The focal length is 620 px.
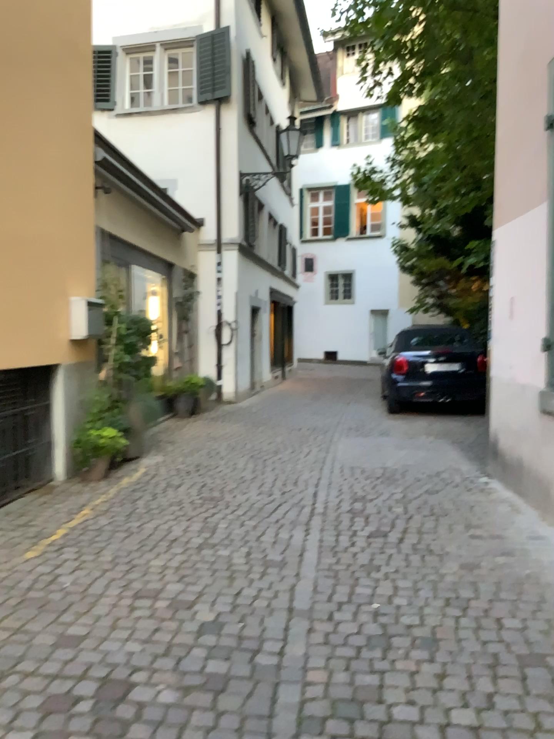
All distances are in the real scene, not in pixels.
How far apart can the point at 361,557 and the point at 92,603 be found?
4.83ft

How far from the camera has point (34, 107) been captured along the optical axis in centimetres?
444

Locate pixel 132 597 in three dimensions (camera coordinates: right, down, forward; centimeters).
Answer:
(-68, 112, 294)

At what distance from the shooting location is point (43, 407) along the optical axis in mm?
4773

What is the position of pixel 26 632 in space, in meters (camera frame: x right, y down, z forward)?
(-1.05, 1.14, 2.59)

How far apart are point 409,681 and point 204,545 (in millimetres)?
1659

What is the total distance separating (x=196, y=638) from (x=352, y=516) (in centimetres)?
188

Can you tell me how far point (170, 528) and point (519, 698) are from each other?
7.69 ft

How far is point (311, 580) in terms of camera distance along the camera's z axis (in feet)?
10.4

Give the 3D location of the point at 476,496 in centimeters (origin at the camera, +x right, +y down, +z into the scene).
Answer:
(150, 101, 463)

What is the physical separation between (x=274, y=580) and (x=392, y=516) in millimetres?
1317

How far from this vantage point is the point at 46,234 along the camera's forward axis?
4.66 m

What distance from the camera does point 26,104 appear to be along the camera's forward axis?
14.2 ft

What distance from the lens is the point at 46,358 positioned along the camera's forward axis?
468 cm

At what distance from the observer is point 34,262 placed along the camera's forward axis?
4.50m

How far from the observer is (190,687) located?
2.22 metres

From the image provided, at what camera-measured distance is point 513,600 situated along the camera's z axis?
291cm
